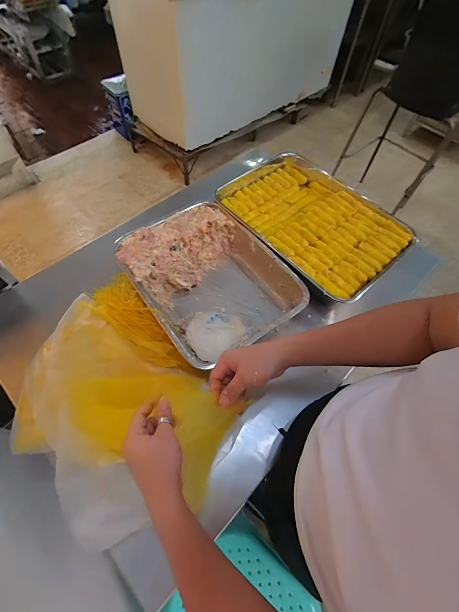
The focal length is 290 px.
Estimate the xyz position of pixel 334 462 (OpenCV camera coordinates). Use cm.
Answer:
(12.1, 17.9, 33.4)

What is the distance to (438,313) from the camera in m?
0.394

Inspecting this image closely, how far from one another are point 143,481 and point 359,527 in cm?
25.7

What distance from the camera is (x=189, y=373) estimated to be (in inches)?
23.77

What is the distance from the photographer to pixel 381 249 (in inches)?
28.70

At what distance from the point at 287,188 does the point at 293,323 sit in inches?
17.07

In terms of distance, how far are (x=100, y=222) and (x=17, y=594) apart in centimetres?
207.7

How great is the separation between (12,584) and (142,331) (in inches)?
18.06

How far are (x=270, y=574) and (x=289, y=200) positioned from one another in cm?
94.0

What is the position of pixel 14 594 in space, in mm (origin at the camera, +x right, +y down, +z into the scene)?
(-342, 459, 463)

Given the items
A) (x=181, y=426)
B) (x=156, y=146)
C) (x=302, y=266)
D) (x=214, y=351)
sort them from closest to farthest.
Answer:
(x=181, y=426) → (x=214, y=351) → (x=302, y=266) → (x=156, y=146)

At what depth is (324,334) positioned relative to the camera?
0.447 meters

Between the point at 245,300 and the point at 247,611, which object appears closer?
the point at 247,611

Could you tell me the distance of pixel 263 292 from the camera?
29.07 inches

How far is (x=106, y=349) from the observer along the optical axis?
60.3 centimetres

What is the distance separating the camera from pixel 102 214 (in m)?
2.168

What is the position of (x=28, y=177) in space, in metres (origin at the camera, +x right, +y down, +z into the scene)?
(-1.545, -0.981, 2.231)

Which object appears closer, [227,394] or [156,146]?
[227,394]

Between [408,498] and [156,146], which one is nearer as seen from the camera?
[408,498]

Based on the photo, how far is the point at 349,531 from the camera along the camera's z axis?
27.5cm

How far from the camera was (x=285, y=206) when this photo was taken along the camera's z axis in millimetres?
839

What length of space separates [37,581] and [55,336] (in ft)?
1.397

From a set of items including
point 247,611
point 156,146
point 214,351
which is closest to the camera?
point 247,611
